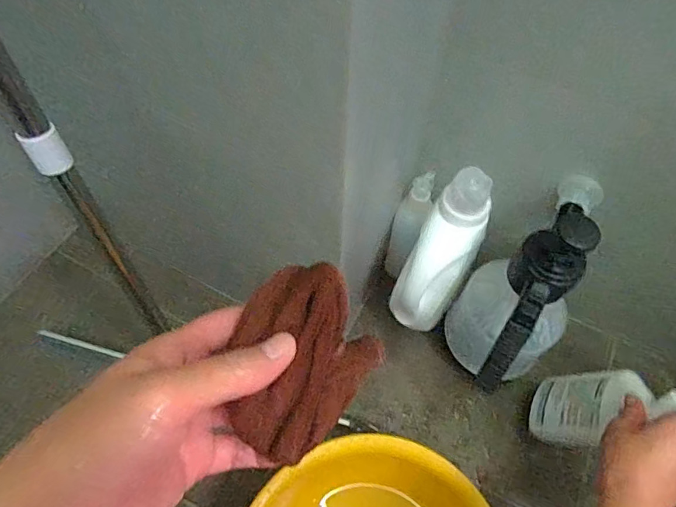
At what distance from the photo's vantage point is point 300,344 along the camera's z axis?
0.224 meters

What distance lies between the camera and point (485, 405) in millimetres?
676

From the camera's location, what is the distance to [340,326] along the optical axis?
0.805ft

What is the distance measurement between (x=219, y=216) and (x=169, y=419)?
37.3 centimetres

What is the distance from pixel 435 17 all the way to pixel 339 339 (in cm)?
44.6

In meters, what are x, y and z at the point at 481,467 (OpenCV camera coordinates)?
(0.209, 0.313, 0.649)

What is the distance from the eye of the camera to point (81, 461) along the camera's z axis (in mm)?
172

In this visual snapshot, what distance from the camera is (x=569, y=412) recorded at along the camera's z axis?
0.554 metres

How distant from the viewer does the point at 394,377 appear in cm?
69.2

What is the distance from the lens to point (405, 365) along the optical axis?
69.8 cm

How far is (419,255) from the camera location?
1.836ft

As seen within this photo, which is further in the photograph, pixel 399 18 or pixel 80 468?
pixel 399 18

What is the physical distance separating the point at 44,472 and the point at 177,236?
0.356 m

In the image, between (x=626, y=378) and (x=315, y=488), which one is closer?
(x=626, y=378)

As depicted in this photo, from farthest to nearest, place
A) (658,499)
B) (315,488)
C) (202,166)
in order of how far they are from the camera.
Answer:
(315,488)
(202,166)
(658,499)

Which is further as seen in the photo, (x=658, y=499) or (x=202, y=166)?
(x=202, y=166)

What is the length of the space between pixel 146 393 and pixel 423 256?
0.417 meters

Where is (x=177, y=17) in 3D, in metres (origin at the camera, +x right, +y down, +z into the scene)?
(-0.150, -0.223, 0.435)

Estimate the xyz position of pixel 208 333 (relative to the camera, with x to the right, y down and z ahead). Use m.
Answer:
(-0.066, 0.042, 0.237)

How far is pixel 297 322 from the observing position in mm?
226

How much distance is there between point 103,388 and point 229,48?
15.66 inches

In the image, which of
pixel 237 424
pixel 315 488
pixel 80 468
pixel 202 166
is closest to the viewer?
pixel 80 468
